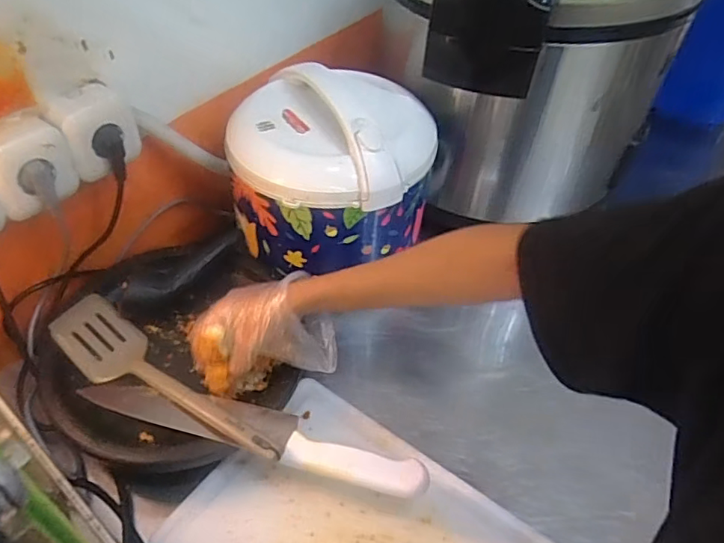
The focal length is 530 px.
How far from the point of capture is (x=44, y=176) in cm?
48.6

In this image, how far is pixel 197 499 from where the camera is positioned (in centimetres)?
52.6

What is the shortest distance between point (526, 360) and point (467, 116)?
30.8cm

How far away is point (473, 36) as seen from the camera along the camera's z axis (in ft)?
1.87

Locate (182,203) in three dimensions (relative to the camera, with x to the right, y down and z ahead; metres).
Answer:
(-0.257, -0.097, 0.730)

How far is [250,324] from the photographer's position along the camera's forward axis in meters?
0.52

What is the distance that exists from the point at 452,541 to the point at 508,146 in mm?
447

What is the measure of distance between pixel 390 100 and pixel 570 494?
1.508 feet

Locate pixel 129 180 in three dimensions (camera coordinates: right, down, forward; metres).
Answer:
(-0.298, -0.116, 0.648)

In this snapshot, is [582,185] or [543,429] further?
[582,185]

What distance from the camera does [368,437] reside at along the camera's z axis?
0.58m

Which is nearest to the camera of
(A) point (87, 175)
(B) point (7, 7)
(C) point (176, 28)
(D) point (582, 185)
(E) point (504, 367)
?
(B) point (7, 7)

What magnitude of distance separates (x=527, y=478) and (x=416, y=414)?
0.12 meters

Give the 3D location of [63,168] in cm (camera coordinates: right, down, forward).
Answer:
(-30.0, -10.3, 49.9)

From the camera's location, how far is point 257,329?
1.679 ft

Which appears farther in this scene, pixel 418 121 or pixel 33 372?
pixel 418 121

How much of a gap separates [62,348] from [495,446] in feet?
1.61

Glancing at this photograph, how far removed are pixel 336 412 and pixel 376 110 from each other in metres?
0.34

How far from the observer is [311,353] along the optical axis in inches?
20.80

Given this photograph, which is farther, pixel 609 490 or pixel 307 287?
pixel 609 490

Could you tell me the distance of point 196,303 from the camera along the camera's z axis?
65.3 centimetres

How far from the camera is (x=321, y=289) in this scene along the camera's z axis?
0.50 m

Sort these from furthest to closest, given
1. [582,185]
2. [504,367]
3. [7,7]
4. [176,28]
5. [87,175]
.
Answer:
[582,185] → [504,367] → [176,28] → [87,175] → [7,7]
